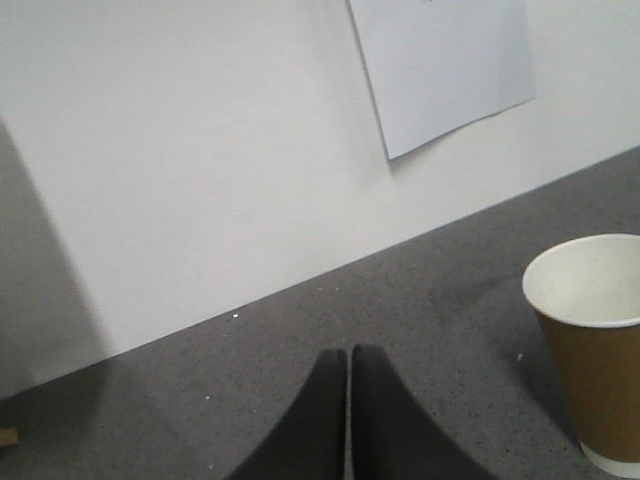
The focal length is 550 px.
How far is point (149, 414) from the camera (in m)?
0.561
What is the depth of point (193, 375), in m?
0.595
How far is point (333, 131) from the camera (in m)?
0.634
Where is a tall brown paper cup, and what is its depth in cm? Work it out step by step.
Location: (609, 295)
Edge pixels: (593, 461), (612, 235)
Size in pixels = √((612 − 593)² + (461 − 235)²) = 227 px
Real size ≈ 14.4 cm
Depth = focal length × real size ÷ size in pixels = 550 × 14.4 ÷ 227 = 34.9 cm
